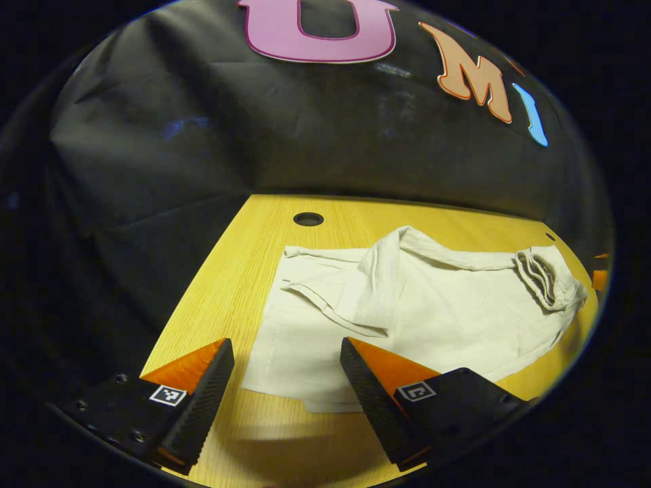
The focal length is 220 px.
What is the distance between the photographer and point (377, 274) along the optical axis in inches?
9.17

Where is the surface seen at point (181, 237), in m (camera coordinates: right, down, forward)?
(-0.336, -0.019, 0.428)

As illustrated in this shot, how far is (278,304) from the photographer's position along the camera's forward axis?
19.6 cm

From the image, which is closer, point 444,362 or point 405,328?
point 444,362

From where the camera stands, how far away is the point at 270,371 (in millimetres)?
129

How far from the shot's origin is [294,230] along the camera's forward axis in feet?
1.146

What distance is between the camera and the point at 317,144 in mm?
393

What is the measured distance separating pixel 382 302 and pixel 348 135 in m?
0.358

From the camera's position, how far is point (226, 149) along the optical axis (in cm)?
36.4

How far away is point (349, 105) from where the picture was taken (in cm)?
33.5

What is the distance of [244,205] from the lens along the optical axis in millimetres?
437

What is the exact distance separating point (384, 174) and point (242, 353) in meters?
0.464

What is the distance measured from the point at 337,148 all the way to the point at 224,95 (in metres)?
0.253

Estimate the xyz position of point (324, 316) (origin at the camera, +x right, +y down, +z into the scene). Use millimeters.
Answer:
(1, 73, 184)

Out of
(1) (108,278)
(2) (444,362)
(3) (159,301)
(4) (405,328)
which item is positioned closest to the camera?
(2) (444,362)

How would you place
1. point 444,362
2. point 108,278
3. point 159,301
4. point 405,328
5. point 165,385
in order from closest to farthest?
point 165,385, point 444,362, point 405,328, point 108,278, point 159,301

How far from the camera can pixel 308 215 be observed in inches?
15.76

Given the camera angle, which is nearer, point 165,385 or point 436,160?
point 165,385

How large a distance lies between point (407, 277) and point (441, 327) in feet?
0.270

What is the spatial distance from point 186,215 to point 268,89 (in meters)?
0.356

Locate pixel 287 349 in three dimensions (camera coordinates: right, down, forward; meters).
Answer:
(-0.027, 0.093, 0.149)

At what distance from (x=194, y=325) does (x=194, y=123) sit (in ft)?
1.307
